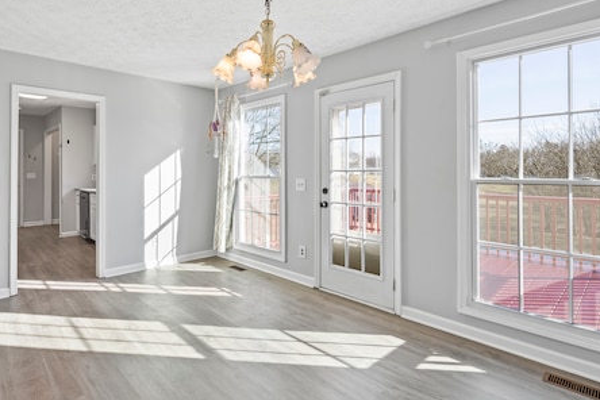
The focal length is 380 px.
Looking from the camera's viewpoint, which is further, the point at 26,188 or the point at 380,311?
the point at 26,188

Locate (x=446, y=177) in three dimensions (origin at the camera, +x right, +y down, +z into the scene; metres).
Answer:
(1.16, -0.19, 3.22)

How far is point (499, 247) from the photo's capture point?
304 cm

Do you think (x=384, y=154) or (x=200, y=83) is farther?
(x=200, y=83)

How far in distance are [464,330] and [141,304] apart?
2792mm

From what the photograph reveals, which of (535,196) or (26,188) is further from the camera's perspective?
(26,188)

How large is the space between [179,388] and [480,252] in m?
2.36

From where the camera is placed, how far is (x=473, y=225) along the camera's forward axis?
312 centimetres

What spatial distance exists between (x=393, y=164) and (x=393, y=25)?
46.9 inches

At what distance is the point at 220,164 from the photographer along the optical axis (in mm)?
5243

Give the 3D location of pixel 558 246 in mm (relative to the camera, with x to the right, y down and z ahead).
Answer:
(1708, 297, 2810)

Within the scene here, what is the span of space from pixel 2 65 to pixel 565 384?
5.23 m

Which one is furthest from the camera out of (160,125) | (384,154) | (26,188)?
(26,188)

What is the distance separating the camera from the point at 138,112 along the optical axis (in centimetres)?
458

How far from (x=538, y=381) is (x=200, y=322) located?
7.80 feet

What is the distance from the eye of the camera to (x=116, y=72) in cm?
433

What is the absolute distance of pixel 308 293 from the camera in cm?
413

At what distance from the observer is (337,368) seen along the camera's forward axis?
2.64m

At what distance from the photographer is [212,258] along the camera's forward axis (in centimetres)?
545

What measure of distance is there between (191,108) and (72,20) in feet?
7.64

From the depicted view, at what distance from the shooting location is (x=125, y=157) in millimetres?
4488

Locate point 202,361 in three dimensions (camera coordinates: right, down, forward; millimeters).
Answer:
(-676, 1086, 2631)

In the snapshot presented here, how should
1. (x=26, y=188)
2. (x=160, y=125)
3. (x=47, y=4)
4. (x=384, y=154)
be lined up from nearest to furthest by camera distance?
(x=47, y=4) < (x=384, y=154) < (x=160, y=125) < (x=26, y=188)
